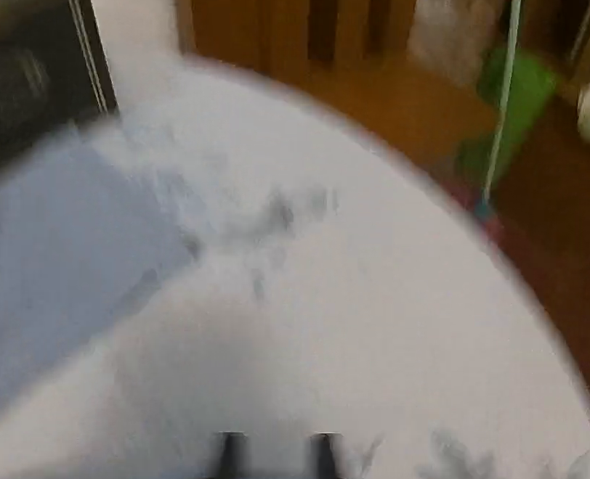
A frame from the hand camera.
depth at the spot at (138, 129) = 42.6 centimeters.
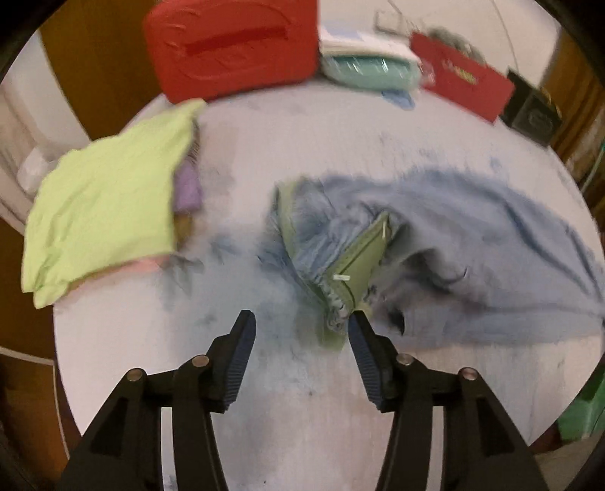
depth at the spot at (455, 142) = 33.5 centimeters.
